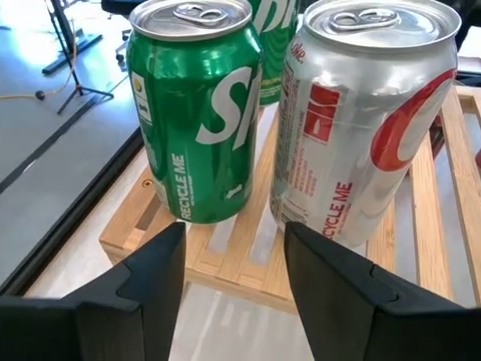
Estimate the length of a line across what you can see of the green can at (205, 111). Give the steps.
Physical span ≈ 5.8 cm
Edges: (137, 111), (257, 111)
Span in the image = 257 − 137 = 120 px
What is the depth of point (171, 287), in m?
0.083
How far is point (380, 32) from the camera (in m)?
0.110
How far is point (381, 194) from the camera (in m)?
0.151
